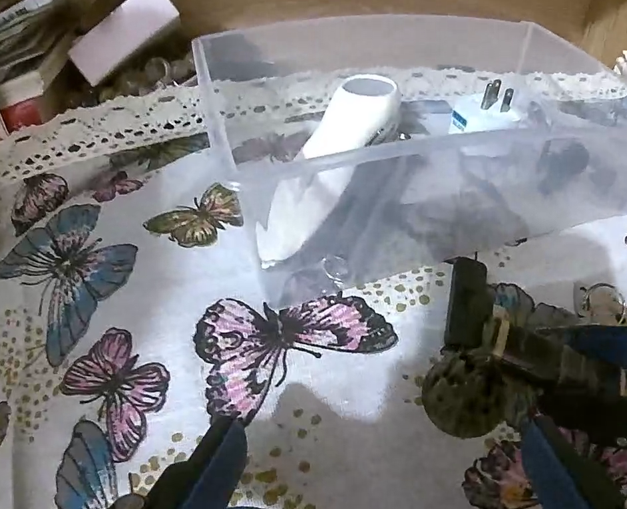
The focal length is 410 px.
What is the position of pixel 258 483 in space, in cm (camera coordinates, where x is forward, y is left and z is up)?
(12.1, 2.1, -7.5)

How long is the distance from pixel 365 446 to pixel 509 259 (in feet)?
0.38

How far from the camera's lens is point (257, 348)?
15.4cm

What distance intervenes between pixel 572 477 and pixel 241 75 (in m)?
0.26

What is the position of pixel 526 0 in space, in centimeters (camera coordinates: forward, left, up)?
(32.8, -20.4, 27.8)

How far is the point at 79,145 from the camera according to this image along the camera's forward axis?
21.8 cm

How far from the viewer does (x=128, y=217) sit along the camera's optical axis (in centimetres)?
20.6

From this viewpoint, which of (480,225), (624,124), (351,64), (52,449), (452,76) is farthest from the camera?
(452,76)

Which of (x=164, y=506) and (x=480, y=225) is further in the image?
(x=480, y=225)

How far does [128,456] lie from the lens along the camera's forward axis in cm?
12.5

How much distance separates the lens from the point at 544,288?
173 mm

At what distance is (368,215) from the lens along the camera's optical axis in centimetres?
14.4

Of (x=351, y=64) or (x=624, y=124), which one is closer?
(x=624, y=124)

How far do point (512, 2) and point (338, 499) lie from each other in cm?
44.6

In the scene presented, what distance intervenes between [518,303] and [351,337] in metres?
0.08

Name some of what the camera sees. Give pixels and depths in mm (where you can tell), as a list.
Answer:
- butterfly cloth (130, 296): 171 mm
- clear plastic bin (516, 196)
- white plug adapter (482, 106): 229 mm
- dark round pom-pom (466, 396): 136 mm

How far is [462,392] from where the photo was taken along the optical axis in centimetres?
13.7

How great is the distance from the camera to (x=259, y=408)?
140 mm
